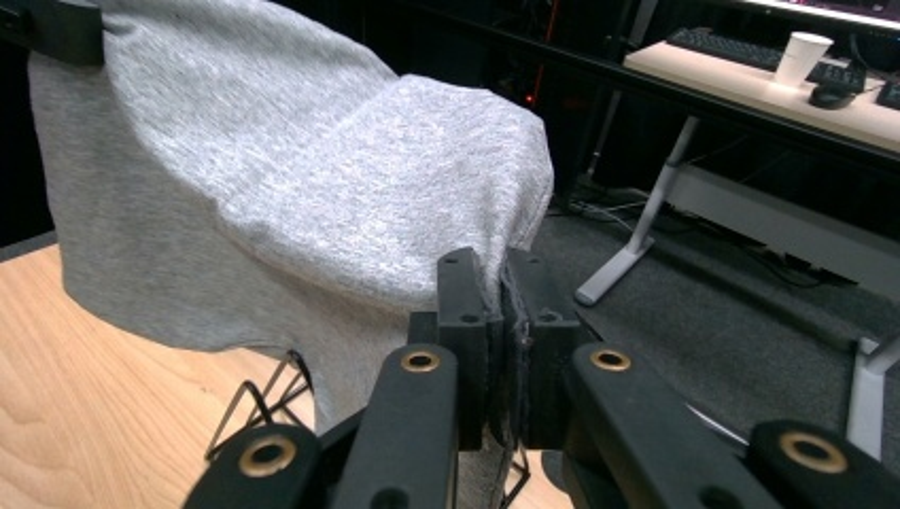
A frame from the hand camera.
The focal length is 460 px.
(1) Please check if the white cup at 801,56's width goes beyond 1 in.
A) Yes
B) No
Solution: A)
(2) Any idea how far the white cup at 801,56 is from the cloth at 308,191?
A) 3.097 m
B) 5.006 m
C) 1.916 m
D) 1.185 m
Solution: D)
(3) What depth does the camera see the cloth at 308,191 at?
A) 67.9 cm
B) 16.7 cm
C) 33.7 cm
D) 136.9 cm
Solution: B)
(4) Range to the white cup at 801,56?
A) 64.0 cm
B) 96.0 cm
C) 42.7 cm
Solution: B)
